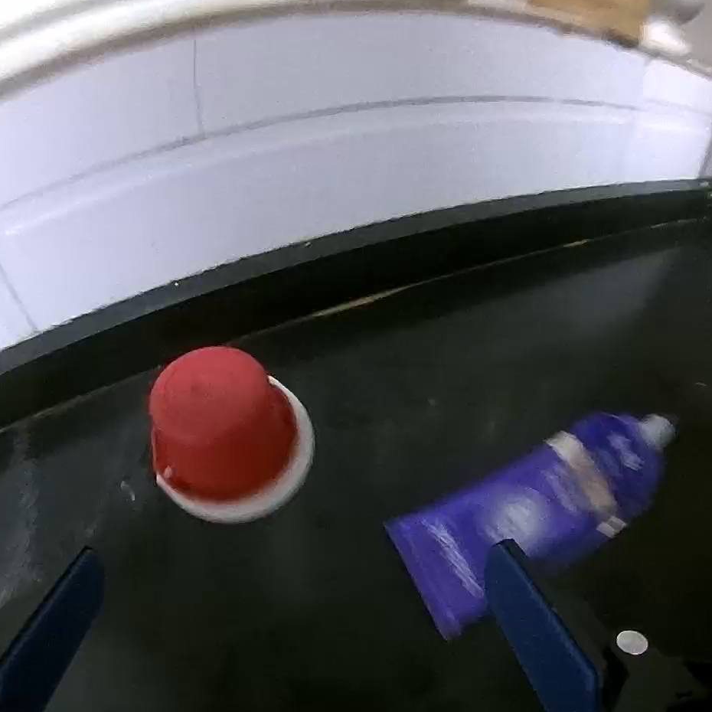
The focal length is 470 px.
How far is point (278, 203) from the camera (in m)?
0.23
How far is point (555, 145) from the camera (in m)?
0.25
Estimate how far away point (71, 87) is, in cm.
14.2
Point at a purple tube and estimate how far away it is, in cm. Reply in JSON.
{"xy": [596, 475], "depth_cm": 18.3}
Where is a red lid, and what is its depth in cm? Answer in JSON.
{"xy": [221, 423], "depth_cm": 18.1}
